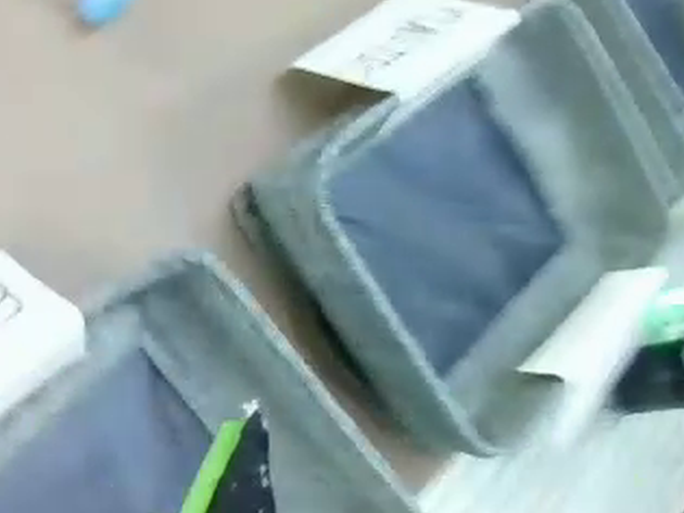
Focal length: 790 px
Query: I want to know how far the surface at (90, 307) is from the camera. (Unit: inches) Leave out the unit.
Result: 14.1
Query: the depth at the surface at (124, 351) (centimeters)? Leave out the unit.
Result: 44.3
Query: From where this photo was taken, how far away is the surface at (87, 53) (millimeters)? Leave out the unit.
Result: 469
